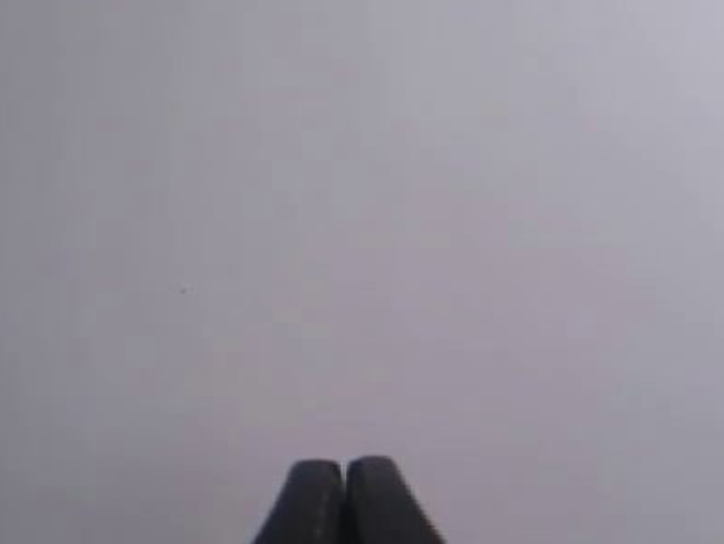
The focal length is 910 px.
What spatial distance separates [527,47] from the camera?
77.0 cm

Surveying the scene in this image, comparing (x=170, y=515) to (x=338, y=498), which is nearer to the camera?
(x=338, y=498)

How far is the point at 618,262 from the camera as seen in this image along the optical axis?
765 mm

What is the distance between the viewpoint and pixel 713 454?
759 millimetres

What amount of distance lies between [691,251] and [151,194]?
45.4 cm

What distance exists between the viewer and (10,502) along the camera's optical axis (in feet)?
2.490

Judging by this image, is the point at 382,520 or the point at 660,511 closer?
the point at 382,520

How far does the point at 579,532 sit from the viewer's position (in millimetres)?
757

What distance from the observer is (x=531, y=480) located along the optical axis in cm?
75.9

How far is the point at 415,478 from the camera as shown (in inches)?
29.88

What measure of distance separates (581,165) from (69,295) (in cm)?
44.5

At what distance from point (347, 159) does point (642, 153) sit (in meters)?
0.245

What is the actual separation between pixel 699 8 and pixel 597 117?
0.402ft

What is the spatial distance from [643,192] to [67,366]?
1.657 feet

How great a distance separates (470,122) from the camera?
76.8 centimetres

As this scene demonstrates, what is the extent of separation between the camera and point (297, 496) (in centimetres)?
10.4

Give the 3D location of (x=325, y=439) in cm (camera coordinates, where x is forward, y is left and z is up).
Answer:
(75.9, 3.1, -14.0)

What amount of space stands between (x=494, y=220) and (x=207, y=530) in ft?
1.160

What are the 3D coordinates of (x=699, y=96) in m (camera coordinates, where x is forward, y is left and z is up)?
(0.769, -0.279, 0.145)

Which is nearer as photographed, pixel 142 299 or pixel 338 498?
pixel 338 498

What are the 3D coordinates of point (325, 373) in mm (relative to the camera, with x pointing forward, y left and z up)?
(761, 31, -85)
